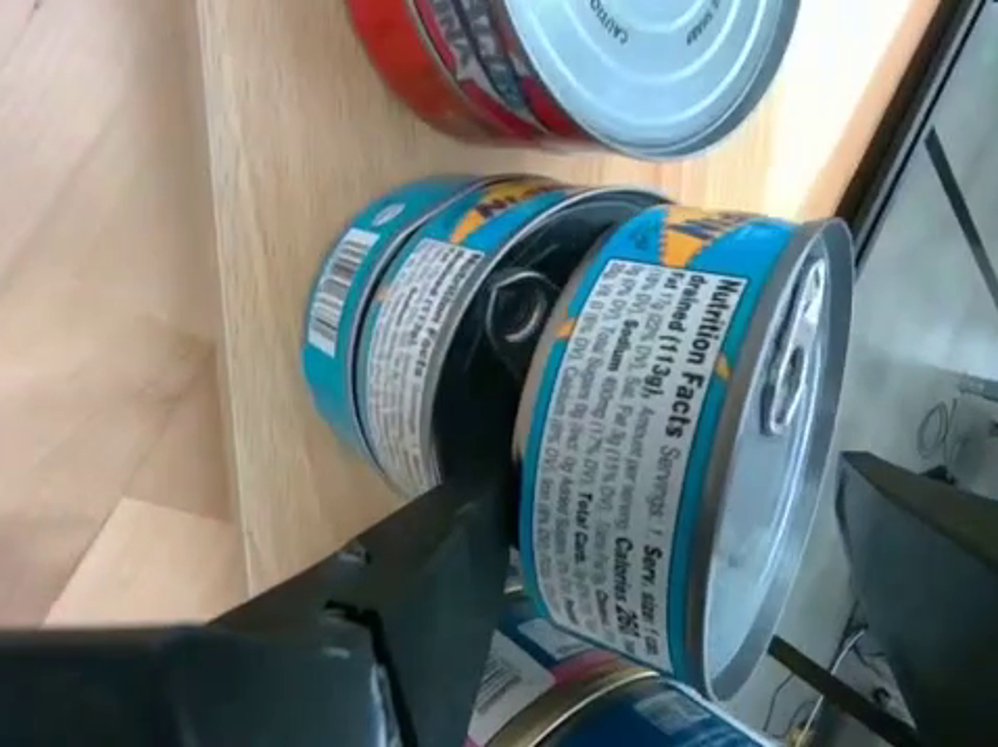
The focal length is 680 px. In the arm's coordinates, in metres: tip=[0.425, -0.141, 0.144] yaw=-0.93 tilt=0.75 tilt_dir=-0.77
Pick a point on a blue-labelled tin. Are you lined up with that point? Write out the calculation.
Blue-labelled tin: at (662, 437)
Going straight down, the gripper lands at: (318, 346)
Gap right in the picture ≈ -0.012 m (as if seen from straight overhead; perspective puts the point's pixel right of the landing spot)
Gap up in the picture ≈ 0.014 m (as if seen from straight overhead; perspective puts the point's pixel below the landing spot)
Picture right, in the arm's axes = (cos(yaw), sin(yaw)) = (cos(-0.93), sin(-0.93)) = (0.598, -0.802)
Picture up, in the arm's axes = (-sin(yaw), cos(yaw)) = (0.802, 0.598)
Move = gap right * picture right + gap up * picture up = -0.012 * (0.598, -0.802) + 0.014 * (0.802, 0.598) = (0.004, 0.018) m
Target = tip + move = (0.425, -0.141) + (0.004, 0.018) = (0.429, -0.123) m
Distance to move = sqrt(0.004^2 + 0.018^2) = 0.018 m
Lined up (within 0.02 m)? 0.018 < 0.02, so yes
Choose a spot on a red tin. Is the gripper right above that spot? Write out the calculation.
Red tin: at (539, 53)
Going straight down, the gripper lands at: (318, 346)
Gap right in the picture ≈ 0.003 m
Gap up in the picture ≈ 0.070 m
Picture right, in the arm's axes = (cos(yaw), sin(yaw)) = (cos(-0.93), sin(-0.93)) = (0.598, -0.802)
Picture up, in the arm's axes = (-sin(yaw), cos(yaw)) = (0.802, 0.598)
Move = gap right * picture right + gap up * picture up = 0.003 * (0.598, -0.802) + 0.070 * (0.802, 0.598) = (0.058, 0.039) m
Target = tip + move = (0.425, -0.141) + (0.058, 0.039) = (0.483, -0.102) m
Distance to move = sqrt(0.058^2 + 0.039^2) = 0.070 m
Lined up (within 0.02 m)? 0.070 >= 0.02, so no
